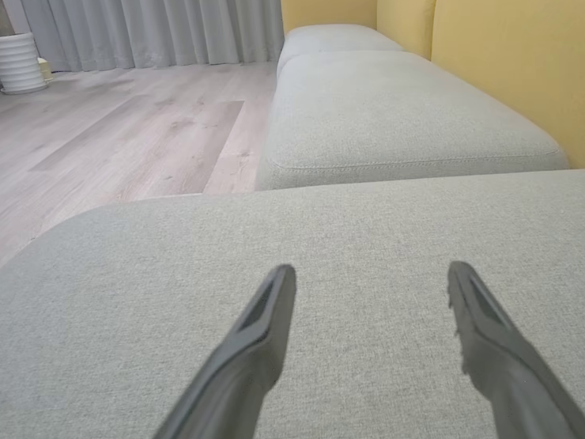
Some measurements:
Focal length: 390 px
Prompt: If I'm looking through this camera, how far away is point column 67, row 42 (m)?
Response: 3.63

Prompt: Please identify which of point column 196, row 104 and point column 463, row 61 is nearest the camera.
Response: point column 463, row 61

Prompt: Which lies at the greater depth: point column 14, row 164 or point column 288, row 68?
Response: point column 14, row 164

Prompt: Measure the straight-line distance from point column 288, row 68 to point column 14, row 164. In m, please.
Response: 1.20

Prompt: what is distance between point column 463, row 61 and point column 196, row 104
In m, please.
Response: 1.68

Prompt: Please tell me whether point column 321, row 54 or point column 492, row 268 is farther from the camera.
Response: point column 321, row 54

